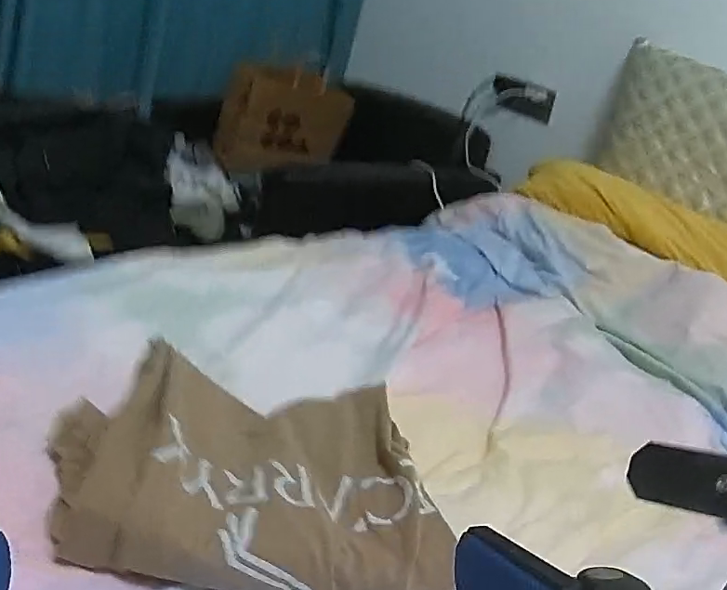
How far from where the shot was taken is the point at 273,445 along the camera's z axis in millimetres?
544

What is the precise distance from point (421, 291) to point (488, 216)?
359 millimetres

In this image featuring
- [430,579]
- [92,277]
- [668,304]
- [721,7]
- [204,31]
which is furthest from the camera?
[204,31]

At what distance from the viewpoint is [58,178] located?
3.888ft

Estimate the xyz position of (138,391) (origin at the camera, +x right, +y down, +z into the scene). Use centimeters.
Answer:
(-18.0, 7.7, 53.0)

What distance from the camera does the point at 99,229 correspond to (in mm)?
1229

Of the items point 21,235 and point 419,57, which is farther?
point 419,57

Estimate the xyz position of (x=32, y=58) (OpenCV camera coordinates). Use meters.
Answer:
(-0.776, -0.598, 1.476)

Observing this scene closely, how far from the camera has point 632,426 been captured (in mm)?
828

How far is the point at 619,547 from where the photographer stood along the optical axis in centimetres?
60.5

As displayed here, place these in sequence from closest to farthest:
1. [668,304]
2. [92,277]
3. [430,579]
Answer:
1. [430,579]
2. [92,277]
3. [668,304]

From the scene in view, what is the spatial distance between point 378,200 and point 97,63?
0.800 metres

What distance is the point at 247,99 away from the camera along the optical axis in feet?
5.577

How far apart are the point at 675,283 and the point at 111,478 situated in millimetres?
991

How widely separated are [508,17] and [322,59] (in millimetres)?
601

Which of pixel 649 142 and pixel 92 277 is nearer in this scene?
pixel 92 277

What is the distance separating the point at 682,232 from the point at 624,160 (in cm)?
28.8

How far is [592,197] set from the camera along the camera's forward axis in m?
1.417

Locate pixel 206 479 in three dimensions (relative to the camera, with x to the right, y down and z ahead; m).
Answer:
(-0.112, 0.134, 0.481)

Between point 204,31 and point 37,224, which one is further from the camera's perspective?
point 204,31

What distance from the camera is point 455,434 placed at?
2.347 ft

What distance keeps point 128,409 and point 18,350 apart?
0.596 feet

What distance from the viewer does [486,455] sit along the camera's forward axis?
2.279 feet
